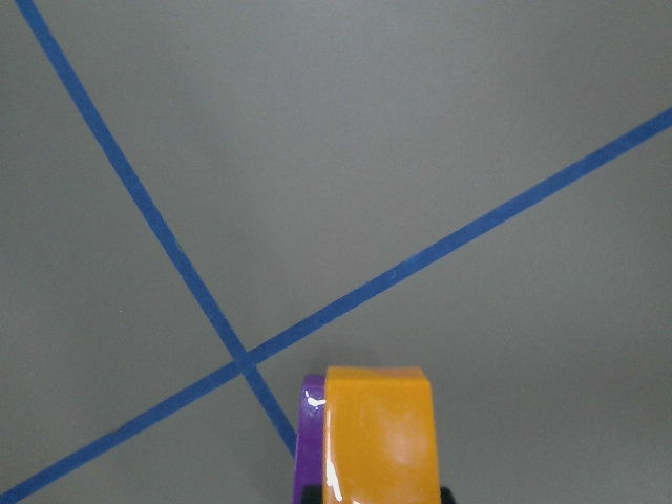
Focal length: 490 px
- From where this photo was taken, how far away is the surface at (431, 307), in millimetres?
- 299 millimetres
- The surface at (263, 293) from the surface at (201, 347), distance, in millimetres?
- 53 millimetres
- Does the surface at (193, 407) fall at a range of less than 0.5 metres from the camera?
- yes
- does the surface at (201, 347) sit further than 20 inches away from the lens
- no
